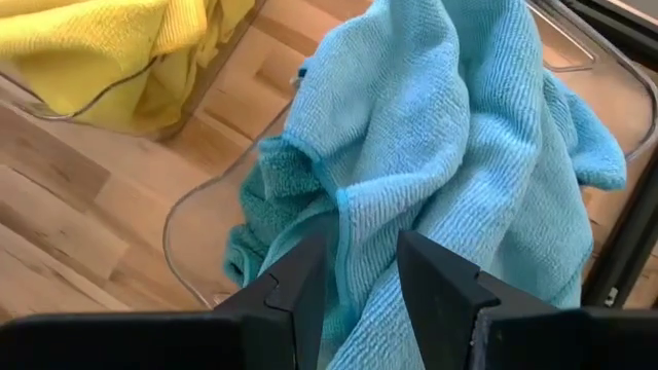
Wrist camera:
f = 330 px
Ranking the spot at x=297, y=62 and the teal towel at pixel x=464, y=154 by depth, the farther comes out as the spot at x=297, y=62.
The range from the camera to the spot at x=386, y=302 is 128 mm.
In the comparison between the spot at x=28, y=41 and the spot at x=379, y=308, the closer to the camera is the spot at x=379, y=308.
